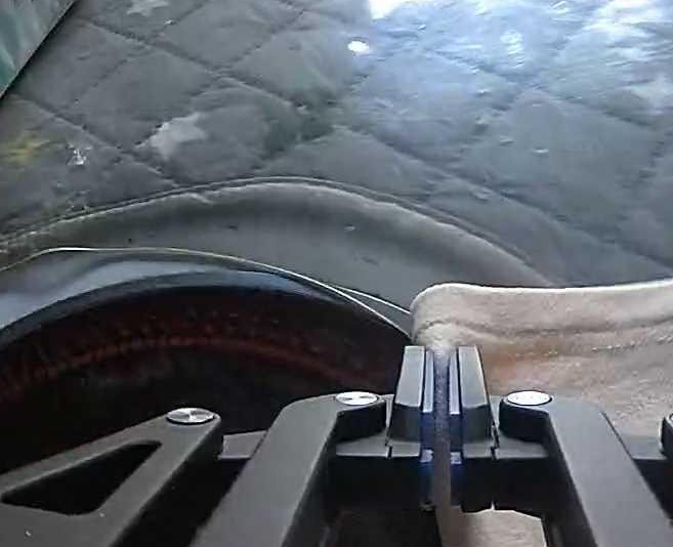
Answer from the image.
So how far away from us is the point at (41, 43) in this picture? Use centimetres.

around 33.9 centimetres

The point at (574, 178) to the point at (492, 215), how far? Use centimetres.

around 3.0 centimetres

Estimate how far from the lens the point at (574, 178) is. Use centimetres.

around 22.8 centimetres

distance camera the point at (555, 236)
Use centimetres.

around 21.6 centimetres

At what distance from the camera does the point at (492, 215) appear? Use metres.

around 0.226 metres

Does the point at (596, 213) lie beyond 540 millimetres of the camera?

no

